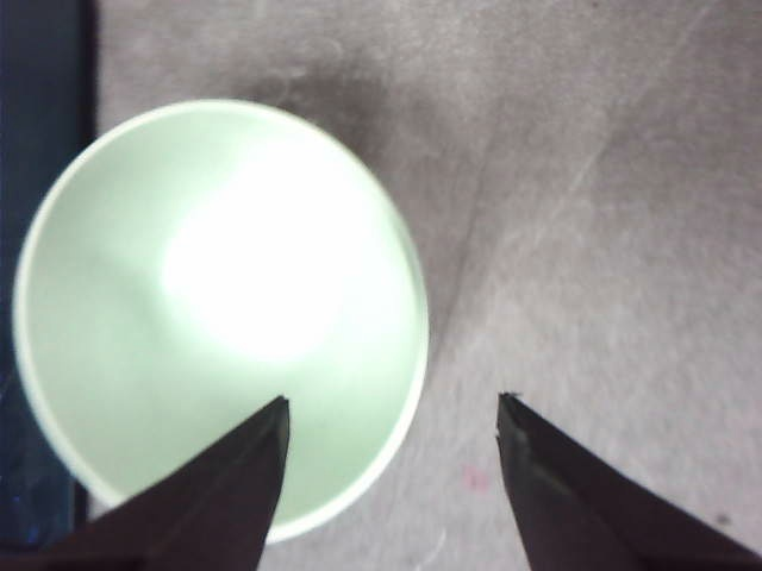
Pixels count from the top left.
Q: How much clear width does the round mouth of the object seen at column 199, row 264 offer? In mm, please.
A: 130
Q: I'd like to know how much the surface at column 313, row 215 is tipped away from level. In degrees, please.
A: 34
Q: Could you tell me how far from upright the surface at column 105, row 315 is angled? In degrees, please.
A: 14
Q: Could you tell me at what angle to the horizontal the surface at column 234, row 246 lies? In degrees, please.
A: 2
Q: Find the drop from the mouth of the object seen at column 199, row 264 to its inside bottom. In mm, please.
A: 53
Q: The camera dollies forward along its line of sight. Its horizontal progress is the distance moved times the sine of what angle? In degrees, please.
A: 11
